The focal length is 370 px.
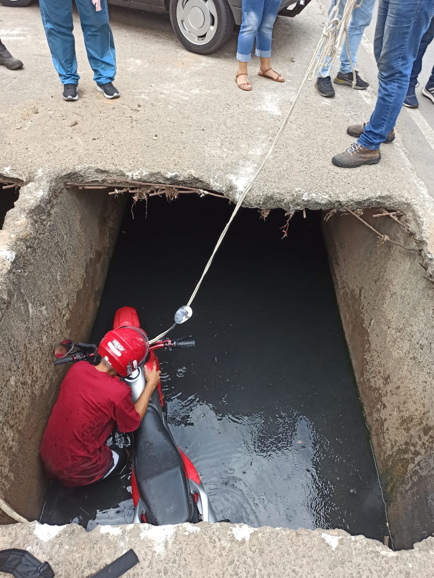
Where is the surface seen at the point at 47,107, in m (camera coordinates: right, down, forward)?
(-1.71, -1.83, 3.70)

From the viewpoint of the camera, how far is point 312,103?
4.16 metres

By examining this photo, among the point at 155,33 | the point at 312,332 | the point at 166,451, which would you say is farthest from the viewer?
the point at 155,33

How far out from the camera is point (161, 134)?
3.55 metres

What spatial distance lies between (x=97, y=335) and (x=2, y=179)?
1.83 m

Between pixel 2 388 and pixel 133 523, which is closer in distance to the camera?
pixel 133 523

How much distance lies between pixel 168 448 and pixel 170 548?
4.02 ft

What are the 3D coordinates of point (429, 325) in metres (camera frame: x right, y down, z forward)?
(1.59, 0.27, 2.74)

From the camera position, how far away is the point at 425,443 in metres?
2.62

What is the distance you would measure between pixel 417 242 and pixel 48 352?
3.14 metres

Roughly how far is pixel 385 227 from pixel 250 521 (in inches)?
113

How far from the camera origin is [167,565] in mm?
1684

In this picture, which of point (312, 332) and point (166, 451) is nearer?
point (166, 451)

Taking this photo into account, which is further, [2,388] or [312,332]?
[312,332]

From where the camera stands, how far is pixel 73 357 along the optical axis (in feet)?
8.66

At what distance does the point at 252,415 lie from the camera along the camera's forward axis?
3627 millimetres

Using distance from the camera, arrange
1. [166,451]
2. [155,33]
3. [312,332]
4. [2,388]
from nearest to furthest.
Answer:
[2,388] → [166,451] → [312,332] → [155,33]

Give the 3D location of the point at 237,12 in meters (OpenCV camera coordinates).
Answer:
(0.24, -3.26, 4.32)

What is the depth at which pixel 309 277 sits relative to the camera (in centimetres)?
488

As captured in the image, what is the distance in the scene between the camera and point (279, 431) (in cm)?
353

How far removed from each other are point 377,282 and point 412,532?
6.71 ft

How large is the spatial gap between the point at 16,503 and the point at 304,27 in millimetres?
7014

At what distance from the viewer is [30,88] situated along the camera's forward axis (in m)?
3.96
